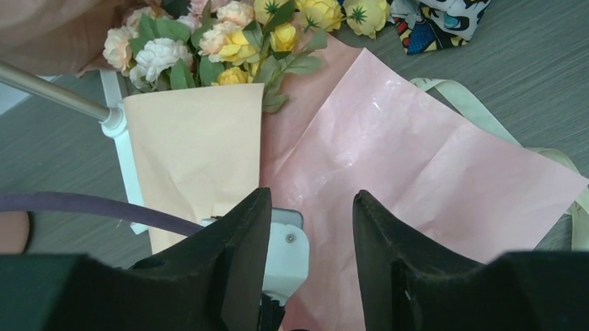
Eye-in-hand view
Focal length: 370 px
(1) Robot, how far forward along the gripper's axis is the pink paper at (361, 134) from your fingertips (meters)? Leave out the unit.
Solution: 0.207
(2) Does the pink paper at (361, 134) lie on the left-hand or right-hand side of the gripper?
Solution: right
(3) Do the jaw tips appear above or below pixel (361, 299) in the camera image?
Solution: above
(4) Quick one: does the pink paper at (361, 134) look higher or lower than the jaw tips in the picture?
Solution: higher
